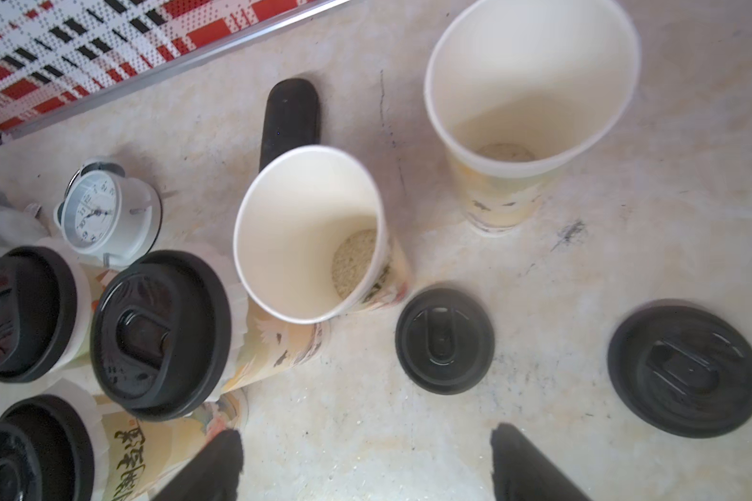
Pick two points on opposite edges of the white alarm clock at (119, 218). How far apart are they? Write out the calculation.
Physical size ≈ 12.9 cm
Edge pixels: (66, 192), (156, 236)
Size in pixels = √((156 − 66)² + (236 − 192)²) = 100 px
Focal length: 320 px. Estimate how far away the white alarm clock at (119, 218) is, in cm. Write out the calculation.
Distance = focal length × physical size / size in pixels = 320 × 12.9 / 100 = 41.3 cm
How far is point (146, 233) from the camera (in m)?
0.42
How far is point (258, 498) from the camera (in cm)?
33.7
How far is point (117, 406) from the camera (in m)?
0.23
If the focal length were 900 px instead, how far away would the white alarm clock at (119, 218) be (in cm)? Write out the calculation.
Distance = focal length × physical size / size in pixels = 900 × 12.9 / 100 = 116.1 cm
